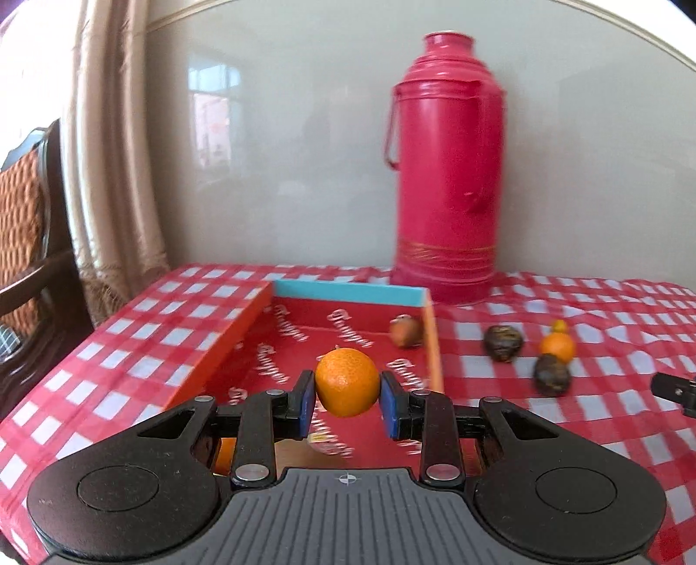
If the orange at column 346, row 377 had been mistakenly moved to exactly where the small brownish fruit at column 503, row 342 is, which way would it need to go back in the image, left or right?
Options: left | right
left
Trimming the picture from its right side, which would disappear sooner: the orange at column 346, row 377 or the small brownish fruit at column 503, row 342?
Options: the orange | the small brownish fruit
the small brownish fruit
